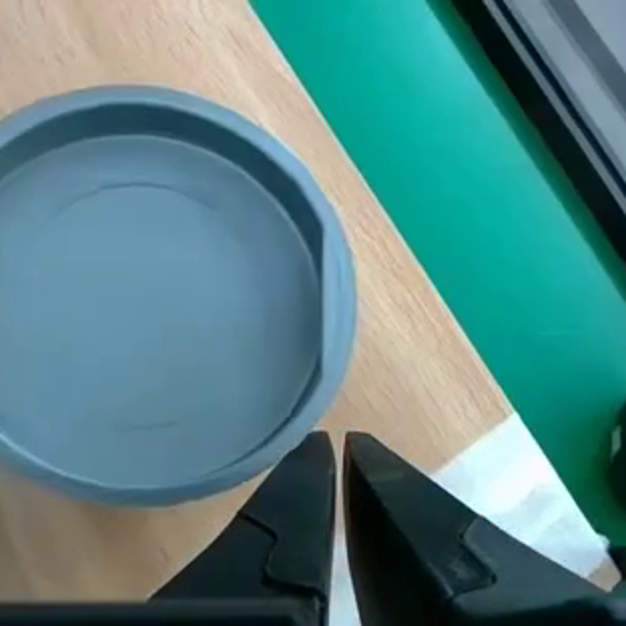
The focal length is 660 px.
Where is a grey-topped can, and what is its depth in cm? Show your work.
Position in the image: (133, 299)
Endpoints: (132, 87), (132, 504)
Size in the image = 504 - 87 = 417 px
Real size: about 6.5 cm
Depth = focal length * real size / size in the image = 660 * 6.5 / 417 = 10.3 cm
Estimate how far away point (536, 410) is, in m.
0.333
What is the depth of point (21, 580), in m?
0.134
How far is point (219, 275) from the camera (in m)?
0.109
